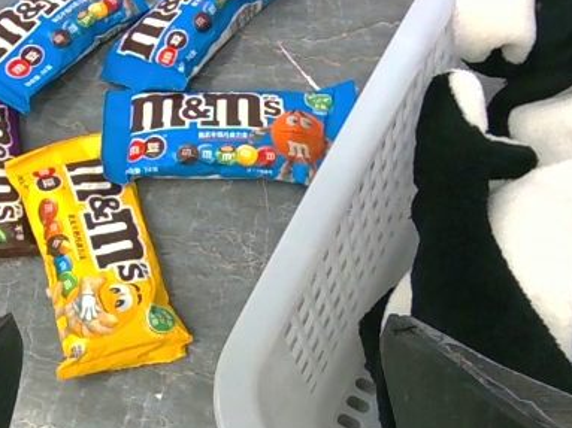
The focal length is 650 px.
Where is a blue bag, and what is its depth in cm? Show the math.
Pixel: (229, 134)
Opposite edges: (227, 93), (231, 178)
Size in pixels = √((231 − 227)² + (178 − 93)²) = 85 px
Physical size ≈ 4.7 cm
Distance = focal length × physical size / size in pixels = 650 × 4.7 / 85 = 35.9 cm
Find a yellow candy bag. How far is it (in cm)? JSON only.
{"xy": [118, 322], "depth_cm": 29.7}
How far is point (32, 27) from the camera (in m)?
0.36
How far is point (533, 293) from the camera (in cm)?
21.4
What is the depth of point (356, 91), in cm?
34.9
